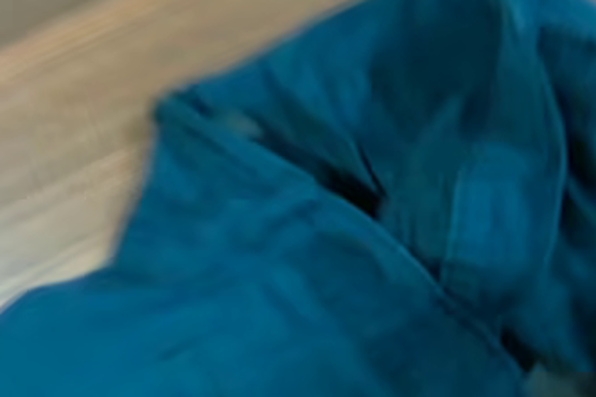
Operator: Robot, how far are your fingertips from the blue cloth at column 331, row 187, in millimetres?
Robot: approximately 218 mm
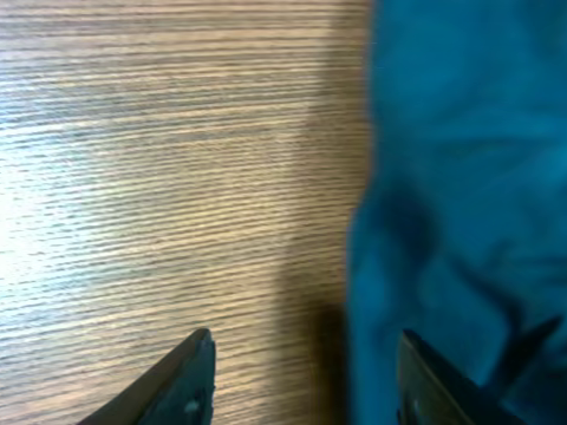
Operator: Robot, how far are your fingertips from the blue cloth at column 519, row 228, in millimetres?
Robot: approximately 129 mm
